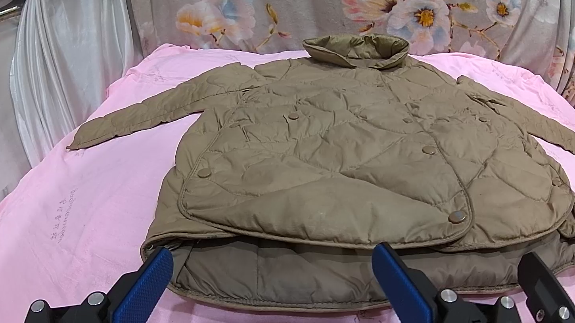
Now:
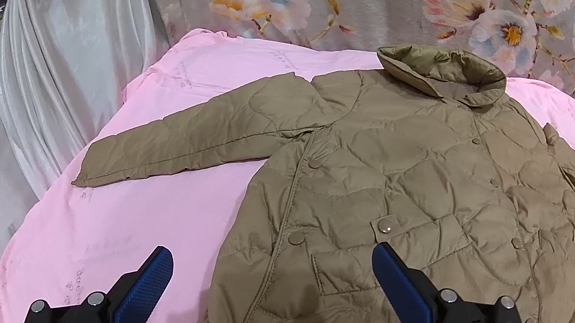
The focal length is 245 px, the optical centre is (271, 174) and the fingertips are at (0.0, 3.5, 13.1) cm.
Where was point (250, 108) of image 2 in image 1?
[207, 82]
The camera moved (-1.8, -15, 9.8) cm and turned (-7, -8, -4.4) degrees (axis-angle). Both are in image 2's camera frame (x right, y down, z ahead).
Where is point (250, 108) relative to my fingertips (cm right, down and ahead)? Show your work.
Match in image 1: (207, 82)
Lens distortion: too large to triangulate
Depth by eye ≈ 34.3 cm
Right of the camera ≈ -3.1 cm
Down from the camera ≈ -9.6 cm
From the fingertips = (right, down, depth) − fingertips = (-3.1, -9.6, 34.3) − (0.0, 3.5, 13.1) = (-3.1, -13.1, 21.2) cm
Would the fingertips close on that exact spot? no
